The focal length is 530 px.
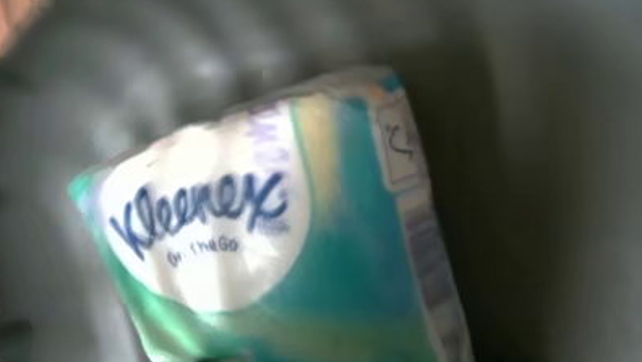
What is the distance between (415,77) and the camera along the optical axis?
3.41 inches

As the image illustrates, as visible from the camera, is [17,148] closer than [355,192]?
No

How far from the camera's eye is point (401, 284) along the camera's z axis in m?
0.07

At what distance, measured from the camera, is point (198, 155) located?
0.07 metres

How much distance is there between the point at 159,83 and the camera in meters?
0.10

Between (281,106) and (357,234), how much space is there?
19 millimetres

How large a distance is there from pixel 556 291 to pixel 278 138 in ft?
0.18

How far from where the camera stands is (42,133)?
0.10m

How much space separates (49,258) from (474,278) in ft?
0.28

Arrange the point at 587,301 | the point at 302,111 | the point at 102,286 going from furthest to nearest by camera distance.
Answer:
the point at 102,286 > the point at 587,301 > the point at 302,111

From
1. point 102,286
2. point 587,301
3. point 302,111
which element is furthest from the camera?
point 102,286

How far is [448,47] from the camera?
0.08 metres

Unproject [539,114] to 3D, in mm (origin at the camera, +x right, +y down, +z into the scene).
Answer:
(34, -10, 82)

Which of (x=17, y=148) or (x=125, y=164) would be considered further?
(x=17, y=148)

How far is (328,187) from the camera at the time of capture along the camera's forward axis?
0.214 feet

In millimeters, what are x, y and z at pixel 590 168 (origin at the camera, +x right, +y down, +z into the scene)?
(43, -2, 81)

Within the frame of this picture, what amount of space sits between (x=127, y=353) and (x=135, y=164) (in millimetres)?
60

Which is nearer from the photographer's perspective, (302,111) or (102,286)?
(302,111)

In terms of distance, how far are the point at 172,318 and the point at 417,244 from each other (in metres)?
0.04

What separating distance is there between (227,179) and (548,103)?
0.05 metres

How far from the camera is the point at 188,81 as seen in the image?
0.319 feet

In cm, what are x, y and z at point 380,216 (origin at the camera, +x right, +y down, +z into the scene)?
(0.7, 0.5, 6.6)

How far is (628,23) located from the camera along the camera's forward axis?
76 mm
